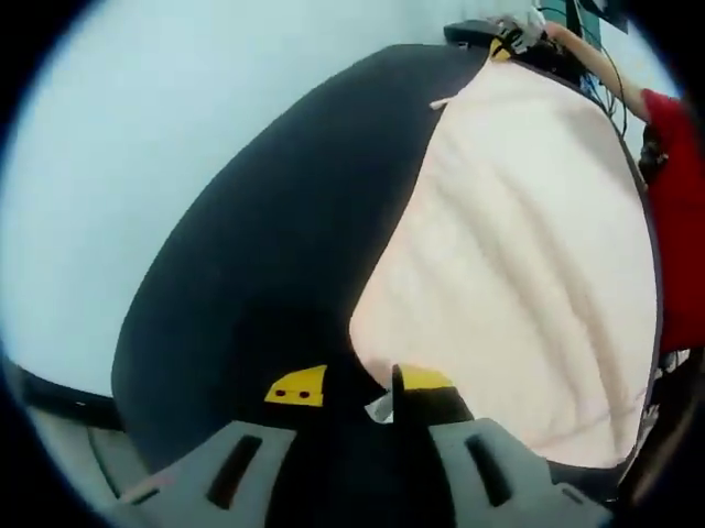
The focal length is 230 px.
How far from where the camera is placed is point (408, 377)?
3.87 inches

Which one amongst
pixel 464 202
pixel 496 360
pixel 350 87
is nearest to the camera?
pixel 496 360

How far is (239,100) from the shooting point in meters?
0.291

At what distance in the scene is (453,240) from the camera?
168 millimetres

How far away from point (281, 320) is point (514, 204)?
22.8 cm

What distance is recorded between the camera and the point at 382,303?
16.0cm

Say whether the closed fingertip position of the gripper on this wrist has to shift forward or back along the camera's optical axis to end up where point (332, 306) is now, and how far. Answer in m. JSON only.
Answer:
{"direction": "forward", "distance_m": 0.047}

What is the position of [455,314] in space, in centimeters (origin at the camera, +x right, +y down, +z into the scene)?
(6.4, 3.4, 14.3)

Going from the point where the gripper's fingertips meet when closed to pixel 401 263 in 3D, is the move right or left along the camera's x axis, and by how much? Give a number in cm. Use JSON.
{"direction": "right", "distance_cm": 3.4}

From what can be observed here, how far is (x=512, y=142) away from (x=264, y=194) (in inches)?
12.18

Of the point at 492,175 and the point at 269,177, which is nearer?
the point at 492,175

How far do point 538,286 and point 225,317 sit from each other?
0.271 metres

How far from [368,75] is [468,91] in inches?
9.21

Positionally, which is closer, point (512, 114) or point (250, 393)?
point (250, 393)

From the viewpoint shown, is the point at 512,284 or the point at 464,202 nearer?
the point at 512,284

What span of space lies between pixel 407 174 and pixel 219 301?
22.6 centimetres

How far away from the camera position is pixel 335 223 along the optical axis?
20.9 centimetres

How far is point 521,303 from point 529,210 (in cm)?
9.1

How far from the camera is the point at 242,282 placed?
20.6 centimetres

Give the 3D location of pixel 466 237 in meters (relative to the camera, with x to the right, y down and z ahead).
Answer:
(0.084, -0.020, 0.167)

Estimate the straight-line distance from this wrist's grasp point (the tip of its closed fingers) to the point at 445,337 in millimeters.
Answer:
60

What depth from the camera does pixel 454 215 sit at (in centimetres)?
17.9

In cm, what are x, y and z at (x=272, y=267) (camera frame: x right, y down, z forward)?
(-7.9, 0.4, 20.4)

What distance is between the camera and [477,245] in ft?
0.532

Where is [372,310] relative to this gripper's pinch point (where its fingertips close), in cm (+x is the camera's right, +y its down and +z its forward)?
(1.2, -1.8, 3.5)

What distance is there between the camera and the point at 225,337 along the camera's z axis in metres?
0.183

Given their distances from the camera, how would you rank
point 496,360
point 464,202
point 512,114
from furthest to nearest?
point 512,114 → point 464,202 → point 496,360
